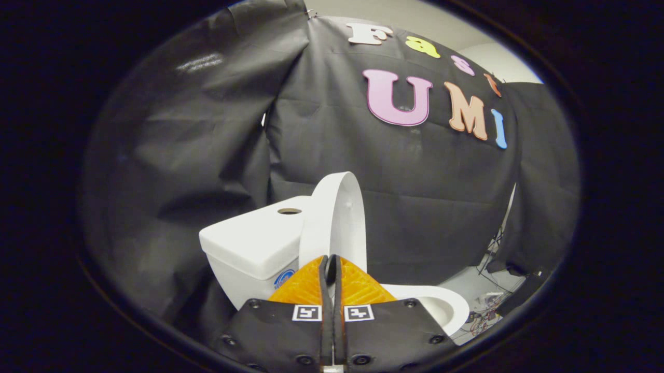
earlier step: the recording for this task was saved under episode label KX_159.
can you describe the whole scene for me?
it's a round fisheye view of a white toilet with its lid up, set against wrinkled black cloth. colorful letters spelling fast umi are stuck up on the cloth, and a gripper with orange fingers and black-and-white markers pokes in from the bottom. some cables and clutter are visible off to the right.
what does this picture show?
a gripper with orange fingers is in front of a small white toilet, with black fabric hung behind it.
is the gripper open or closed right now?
closed, or very nearly
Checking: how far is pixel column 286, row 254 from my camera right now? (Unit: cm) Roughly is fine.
17 centimetres
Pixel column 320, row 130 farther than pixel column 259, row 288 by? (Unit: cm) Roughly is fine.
46 centimetres
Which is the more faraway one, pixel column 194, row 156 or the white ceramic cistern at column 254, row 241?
pixel column 194, row 156
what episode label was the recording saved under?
it was saved under episode label KX_159.
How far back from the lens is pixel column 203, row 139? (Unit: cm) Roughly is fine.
32 centimetres
